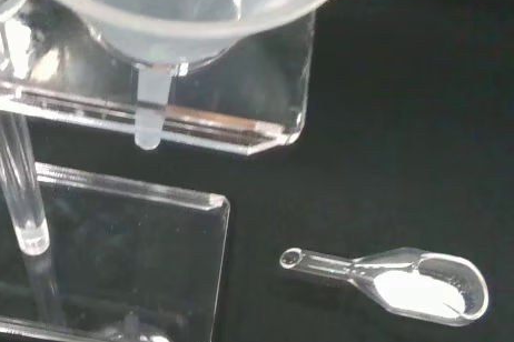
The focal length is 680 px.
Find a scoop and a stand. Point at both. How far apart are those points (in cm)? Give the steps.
Scoop: pixel (409, 283), depth: about 35.7 cm
Stand: pixel (26, 253), depth: about 35.6 cm
Offset in the image plane: about 20.1 cm
Depth offset = 35.7 - 35.6 = 0.1 cm
Straight-line distance = sqrt(offset in the image plane^2 + depth offset^2) = sqrt(20.1^2 + 0.1^2) = 20.1 cm
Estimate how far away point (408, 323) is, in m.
0.357
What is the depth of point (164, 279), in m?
0.356
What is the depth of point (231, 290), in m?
0.358
